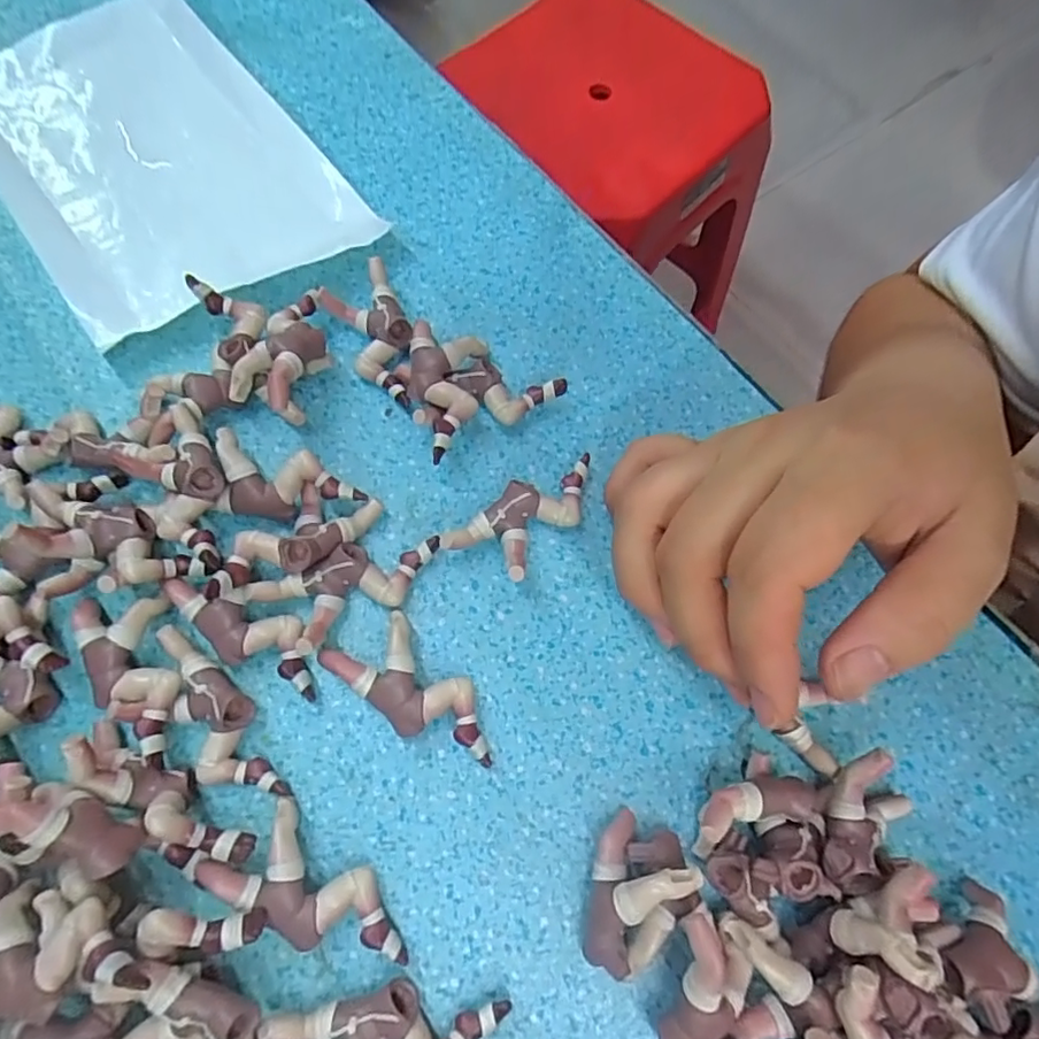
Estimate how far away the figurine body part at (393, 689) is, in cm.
19.5
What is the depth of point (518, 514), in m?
0.21
